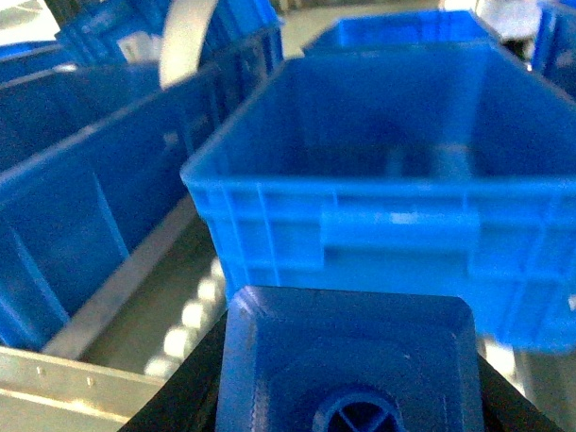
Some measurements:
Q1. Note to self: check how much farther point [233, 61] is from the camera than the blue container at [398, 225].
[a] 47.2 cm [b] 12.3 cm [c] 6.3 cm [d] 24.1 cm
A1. a

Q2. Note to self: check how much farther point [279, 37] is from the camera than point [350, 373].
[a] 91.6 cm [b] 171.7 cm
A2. a

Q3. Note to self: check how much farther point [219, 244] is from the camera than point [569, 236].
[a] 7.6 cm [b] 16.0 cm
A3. a

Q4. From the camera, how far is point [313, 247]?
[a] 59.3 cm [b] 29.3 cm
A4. b

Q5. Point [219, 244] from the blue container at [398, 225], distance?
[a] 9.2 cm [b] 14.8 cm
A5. b

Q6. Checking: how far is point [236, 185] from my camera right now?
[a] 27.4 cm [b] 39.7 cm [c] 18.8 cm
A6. a

